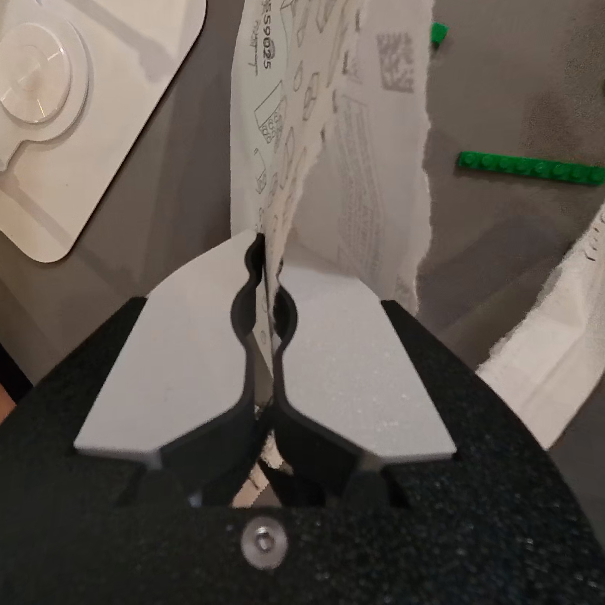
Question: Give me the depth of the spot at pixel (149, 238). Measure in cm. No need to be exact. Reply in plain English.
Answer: The spot at pixel (149, 238) is at a depth of 26 cm.

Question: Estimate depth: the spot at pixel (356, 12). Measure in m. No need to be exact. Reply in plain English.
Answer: Relative to the camera, the spot at pixel (356, 12) sits at a depth of 0.07 m.

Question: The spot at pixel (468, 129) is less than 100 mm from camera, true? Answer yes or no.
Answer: no

